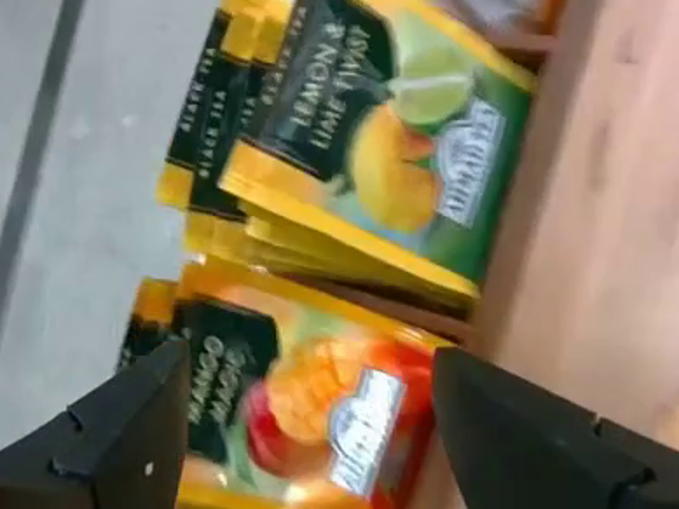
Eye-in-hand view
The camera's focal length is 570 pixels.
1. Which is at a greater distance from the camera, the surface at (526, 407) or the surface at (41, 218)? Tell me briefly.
The surface at (41, 218) is the farther one.
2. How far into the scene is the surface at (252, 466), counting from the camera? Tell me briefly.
Looks like 15.6 centimetres.
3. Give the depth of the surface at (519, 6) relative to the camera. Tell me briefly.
Roughly 16.6 centimetres.
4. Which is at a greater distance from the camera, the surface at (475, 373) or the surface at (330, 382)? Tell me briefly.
That would be the surface at (330, 382).
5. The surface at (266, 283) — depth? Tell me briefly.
The depth is 15.3 centimetres.
